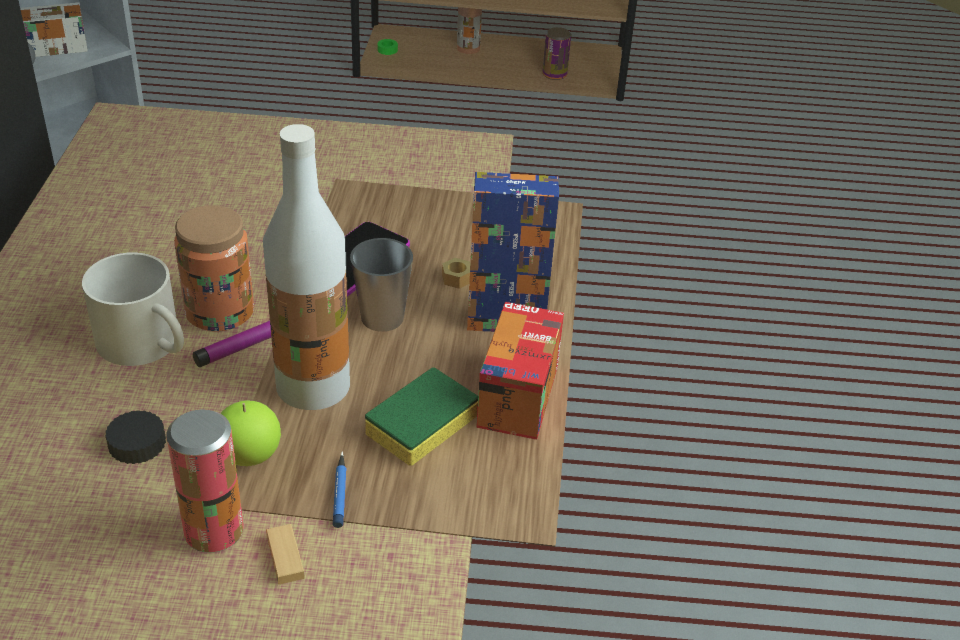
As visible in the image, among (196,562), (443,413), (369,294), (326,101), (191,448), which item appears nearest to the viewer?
(191,448)

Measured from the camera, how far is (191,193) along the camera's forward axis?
1.491m

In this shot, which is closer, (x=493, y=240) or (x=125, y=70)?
(x=493, y=240)

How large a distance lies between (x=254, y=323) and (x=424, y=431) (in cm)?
27.0

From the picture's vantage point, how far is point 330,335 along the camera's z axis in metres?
1.153

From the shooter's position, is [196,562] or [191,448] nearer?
[191,448]

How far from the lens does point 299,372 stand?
3.850 feet

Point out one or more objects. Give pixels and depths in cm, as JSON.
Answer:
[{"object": "marker", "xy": [232, 344], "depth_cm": 125.4}, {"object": "cap", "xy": [135, 437], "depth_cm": 114.5}]

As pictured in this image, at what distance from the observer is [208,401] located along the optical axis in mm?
1212

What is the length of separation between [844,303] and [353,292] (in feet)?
4.738

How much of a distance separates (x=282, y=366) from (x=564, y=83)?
2096 mm

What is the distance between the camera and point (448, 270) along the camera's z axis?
1.364 m

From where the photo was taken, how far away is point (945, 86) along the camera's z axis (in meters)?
3.220

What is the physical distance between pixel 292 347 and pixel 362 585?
24.6cm

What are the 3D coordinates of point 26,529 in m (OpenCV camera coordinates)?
(-0.409, 0.189, 1.077)

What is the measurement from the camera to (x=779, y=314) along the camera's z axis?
8.018ft

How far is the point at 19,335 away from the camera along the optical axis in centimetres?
127.6

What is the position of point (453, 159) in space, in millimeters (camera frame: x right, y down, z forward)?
(-35, -212, 1577)
